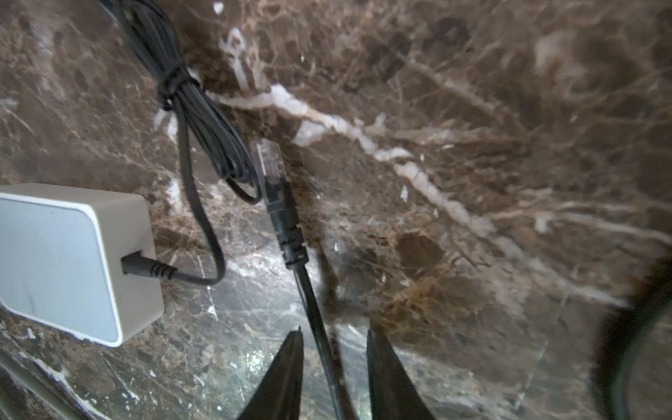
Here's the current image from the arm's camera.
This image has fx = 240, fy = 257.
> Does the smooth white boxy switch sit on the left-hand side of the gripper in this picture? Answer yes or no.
yes
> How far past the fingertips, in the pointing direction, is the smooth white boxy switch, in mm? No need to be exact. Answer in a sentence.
I'd say 31 mm.
